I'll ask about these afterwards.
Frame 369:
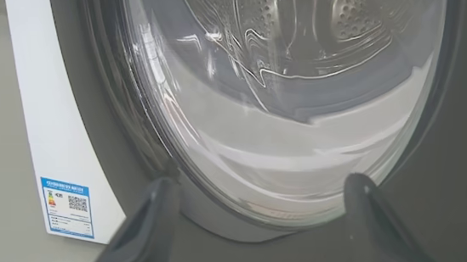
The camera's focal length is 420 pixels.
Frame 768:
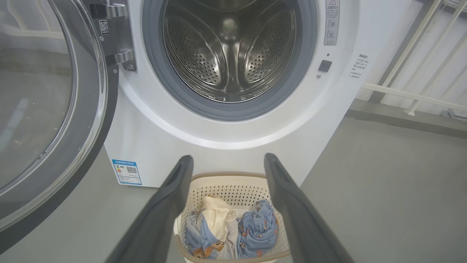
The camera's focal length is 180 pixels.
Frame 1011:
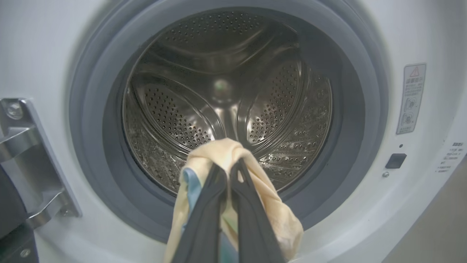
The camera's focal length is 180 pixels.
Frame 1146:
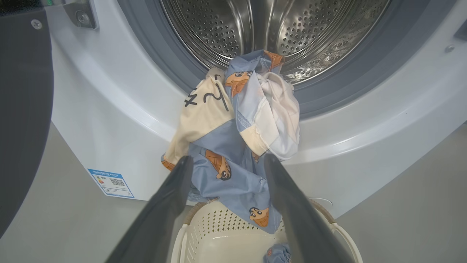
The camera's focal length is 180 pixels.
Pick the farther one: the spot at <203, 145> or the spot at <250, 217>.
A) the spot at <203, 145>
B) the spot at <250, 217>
B
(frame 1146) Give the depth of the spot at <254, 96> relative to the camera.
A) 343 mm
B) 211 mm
B
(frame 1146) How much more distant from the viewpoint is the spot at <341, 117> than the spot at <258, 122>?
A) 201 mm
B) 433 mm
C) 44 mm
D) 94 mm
C
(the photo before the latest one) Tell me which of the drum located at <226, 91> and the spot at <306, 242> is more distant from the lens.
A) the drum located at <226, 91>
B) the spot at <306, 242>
A
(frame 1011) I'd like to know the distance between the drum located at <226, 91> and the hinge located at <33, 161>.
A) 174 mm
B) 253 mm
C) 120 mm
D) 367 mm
D
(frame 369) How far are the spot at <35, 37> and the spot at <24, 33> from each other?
11 mm
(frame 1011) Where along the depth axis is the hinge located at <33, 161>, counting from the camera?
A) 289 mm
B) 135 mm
B
